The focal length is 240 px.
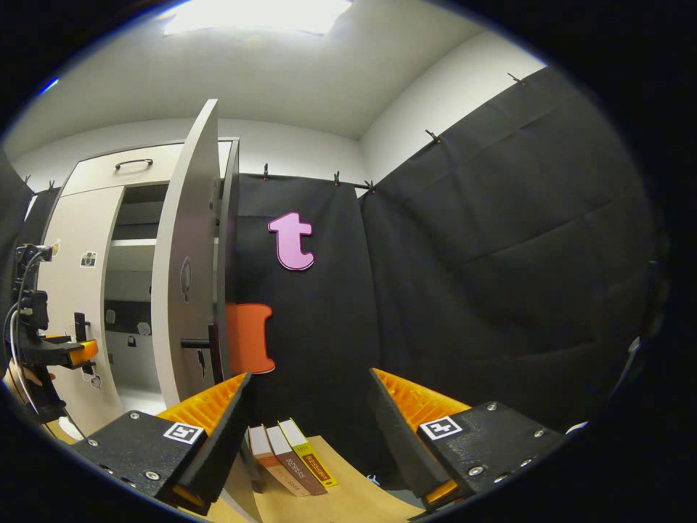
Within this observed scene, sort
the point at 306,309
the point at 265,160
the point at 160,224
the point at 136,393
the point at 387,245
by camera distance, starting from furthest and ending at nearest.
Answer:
the point at 265,160
the point at 387,245
the point at 306,309
the point at 136,393
the point at 160,224

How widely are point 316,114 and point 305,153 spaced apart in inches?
27.35

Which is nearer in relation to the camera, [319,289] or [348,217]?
[319,289]

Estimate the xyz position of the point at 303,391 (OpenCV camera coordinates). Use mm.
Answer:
(-174, 649, 862)

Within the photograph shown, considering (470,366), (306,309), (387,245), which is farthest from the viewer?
(387,245)

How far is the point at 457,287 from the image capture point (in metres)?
0.806

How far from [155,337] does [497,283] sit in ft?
2.749

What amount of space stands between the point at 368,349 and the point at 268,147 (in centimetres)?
234.8

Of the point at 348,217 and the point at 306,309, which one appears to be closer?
the point at 306,309

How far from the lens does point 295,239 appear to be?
1.145 meters

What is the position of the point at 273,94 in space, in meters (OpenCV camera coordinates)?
(-0.712, -2.140, 1.863)

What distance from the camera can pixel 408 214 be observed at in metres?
1.094

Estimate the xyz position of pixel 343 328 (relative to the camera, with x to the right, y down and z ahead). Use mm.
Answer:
(-18, 360, 1065)

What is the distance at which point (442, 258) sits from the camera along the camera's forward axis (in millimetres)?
889

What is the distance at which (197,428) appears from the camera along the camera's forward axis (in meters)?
0.055

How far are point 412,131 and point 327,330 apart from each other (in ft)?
7.449

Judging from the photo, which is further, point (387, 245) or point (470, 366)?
point (387, 245)

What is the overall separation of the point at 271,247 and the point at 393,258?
603 millimetres

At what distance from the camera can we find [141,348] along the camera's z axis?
49.0cm

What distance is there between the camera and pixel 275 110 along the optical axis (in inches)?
83.62

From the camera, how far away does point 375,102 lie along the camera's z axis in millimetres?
2299

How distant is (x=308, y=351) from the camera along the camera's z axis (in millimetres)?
954

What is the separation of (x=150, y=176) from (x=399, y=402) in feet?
2.179
